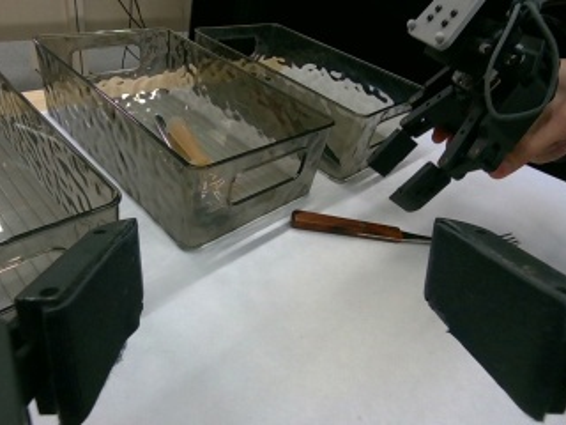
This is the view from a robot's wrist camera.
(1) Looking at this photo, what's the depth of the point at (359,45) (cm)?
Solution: ~89.0 centimetres
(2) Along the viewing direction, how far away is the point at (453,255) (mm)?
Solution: ~89 millimetres
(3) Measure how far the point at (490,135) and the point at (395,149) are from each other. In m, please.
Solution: ~0.091 metres
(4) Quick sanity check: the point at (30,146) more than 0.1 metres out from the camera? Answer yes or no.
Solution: yes
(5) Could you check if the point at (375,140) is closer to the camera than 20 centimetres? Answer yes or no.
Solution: no
